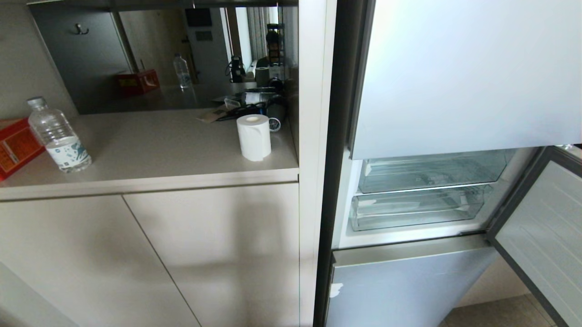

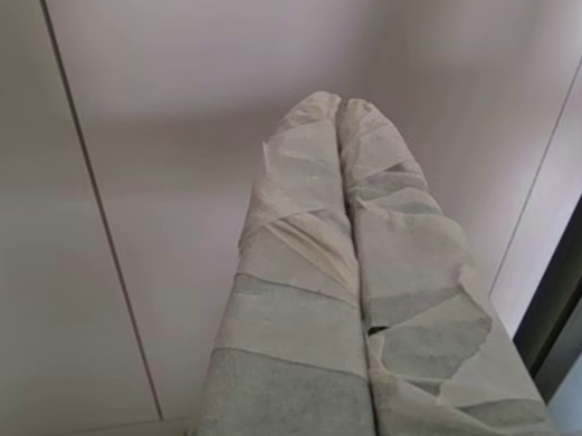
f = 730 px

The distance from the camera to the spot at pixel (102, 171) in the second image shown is 26.5in.
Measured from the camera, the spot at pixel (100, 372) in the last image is 38.4in away.
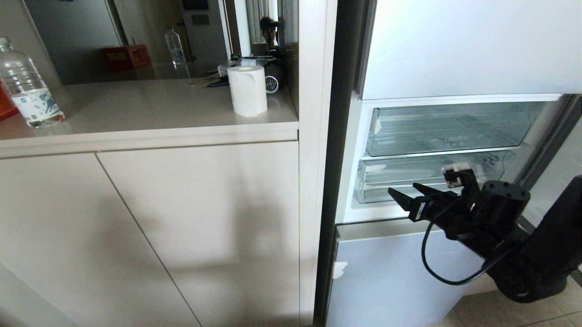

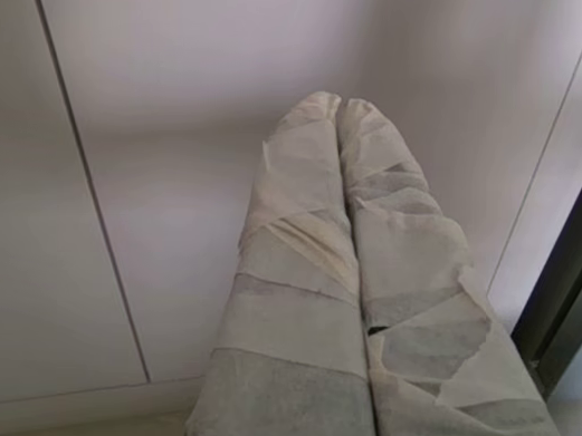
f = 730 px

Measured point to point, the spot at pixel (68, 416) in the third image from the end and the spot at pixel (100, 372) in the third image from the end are 5.3in apart.
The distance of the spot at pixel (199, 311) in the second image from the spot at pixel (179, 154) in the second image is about 11.2in.
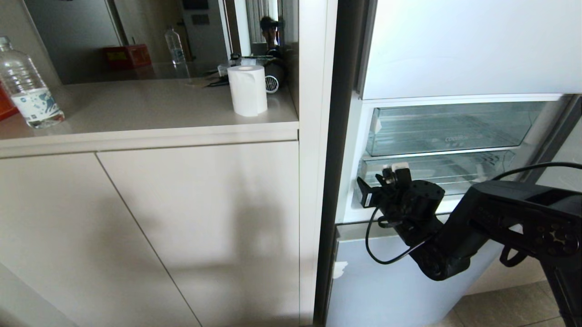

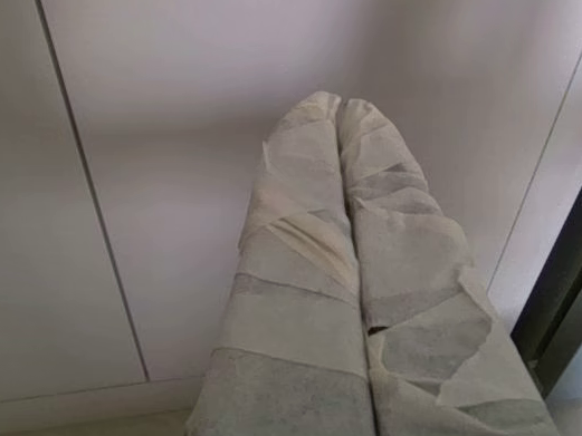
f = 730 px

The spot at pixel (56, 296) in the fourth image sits 32.4in from the camera.
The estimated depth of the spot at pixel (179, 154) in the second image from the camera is 26.5in.
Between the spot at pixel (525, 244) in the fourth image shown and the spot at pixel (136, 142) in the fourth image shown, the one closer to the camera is the spot at pixel (136, 142) in the fourth image shown.
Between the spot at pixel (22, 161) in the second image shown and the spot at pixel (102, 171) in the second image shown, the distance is 2.8in.
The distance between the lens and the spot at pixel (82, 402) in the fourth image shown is 40.9in.
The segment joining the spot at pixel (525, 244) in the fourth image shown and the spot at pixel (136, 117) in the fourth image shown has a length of 20.5in.
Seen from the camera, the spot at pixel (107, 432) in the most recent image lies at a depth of 42.8in.
